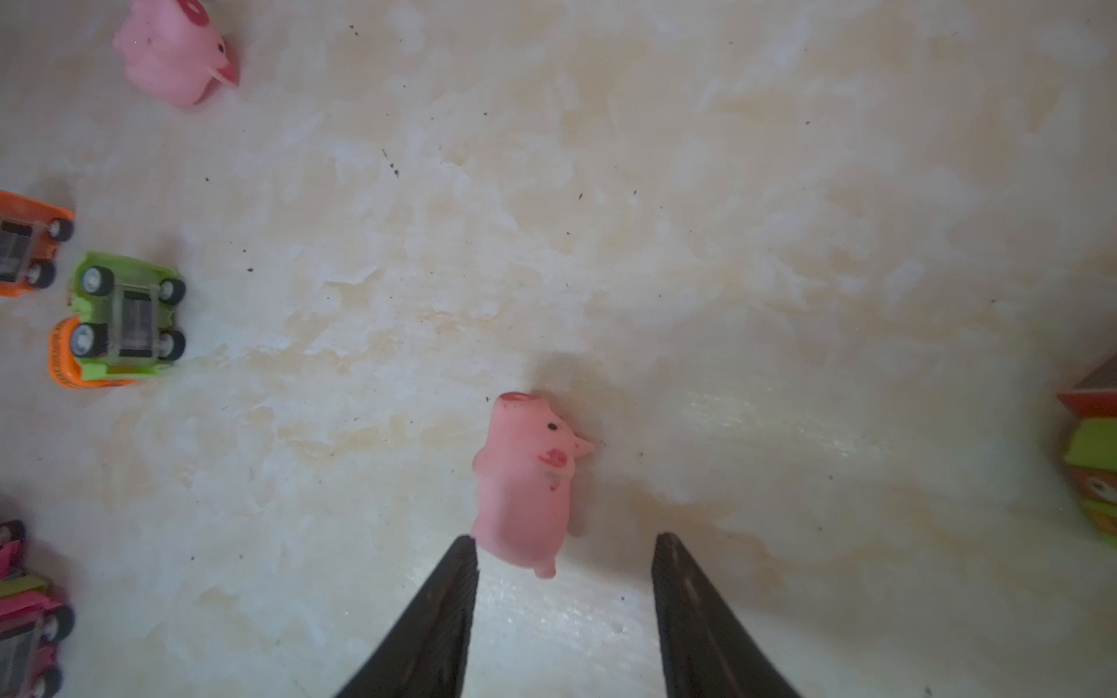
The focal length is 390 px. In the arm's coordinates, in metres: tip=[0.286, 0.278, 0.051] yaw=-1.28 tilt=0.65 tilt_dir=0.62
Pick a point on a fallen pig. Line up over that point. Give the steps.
Fallen pig: at (525, 484)
Where the gripper would land: (585, 509)
Offset right in the picture: about -0.012 m
Offset up in the picture: about 0.013 m
Picture right, in the arm's axes = (cos(yaw), sin(yaw)) = (cos(-1.28), sin(-1.28)) = (0.287, -0.958)
Picture up, in the arm's axes = (-sin(yaw), cos(yaw)) = (0.958, 0.287)
Move = offset right * picture right + offset up * picture up = -0.012 * (0.287, -0.958) + 0.013 * (0.958, 0.287) = (0.009, 0.015) m
Target = tip + move = (0.286, 0.278) + (0.009, 0.015) = (0.295, 0.293) m
Distance to move = sqrt(0.009^2 + 0.015^2) = 0.017 m
Lined up already (within 0.02 m)? 0.017 < 0.02, so yes
